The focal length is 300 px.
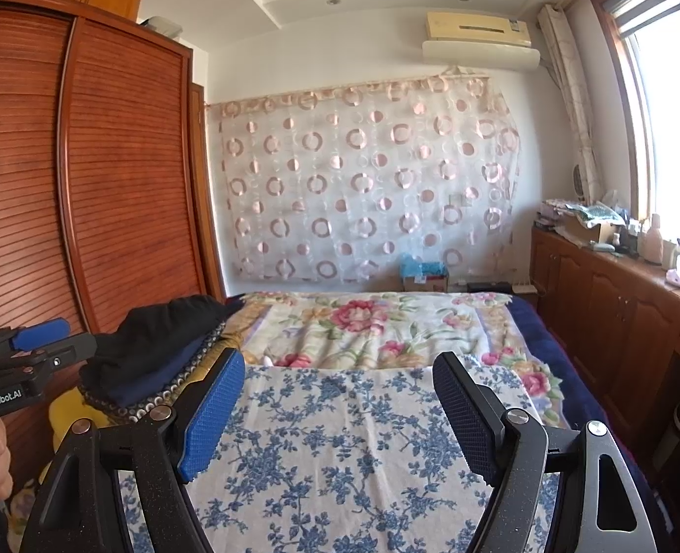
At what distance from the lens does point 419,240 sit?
210.1 cm

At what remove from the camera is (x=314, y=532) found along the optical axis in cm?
19.3

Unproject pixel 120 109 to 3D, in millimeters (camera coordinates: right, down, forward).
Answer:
(-808, -611, 773)

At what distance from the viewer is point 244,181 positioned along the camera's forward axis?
2184mm

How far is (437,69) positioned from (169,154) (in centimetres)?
183.0

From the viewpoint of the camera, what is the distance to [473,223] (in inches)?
77.54

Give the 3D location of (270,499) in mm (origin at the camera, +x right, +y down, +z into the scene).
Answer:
(-66, 212, 227)

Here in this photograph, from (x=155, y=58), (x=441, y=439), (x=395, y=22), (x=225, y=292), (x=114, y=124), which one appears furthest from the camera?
(x=225, y=292)

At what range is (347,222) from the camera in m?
2.149

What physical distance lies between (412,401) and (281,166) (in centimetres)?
206.8

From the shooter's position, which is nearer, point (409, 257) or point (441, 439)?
point (441, 439)

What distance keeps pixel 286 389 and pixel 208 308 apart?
8.32 inches

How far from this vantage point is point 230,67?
1956mm

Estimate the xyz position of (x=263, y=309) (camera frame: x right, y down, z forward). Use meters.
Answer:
(-0.345, 0.147, 1.334)

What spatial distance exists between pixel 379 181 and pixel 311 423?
191.9 cm

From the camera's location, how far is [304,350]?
1032mm

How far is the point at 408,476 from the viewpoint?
24.8 cm

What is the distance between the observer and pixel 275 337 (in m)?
1.133

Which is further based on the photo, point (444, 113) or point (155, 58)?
point (444, 113)

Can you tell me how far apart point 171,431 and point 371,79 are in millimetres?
2294

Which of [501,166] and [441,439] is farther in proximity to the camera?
[501,166]

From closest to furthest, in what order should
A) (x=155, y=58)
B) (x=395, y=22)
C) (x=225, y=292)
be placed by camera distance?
(x=155, y=58) → (x=395, y=22) → (x=225, y=292)

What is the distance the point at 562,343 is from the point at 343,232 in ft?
5.565
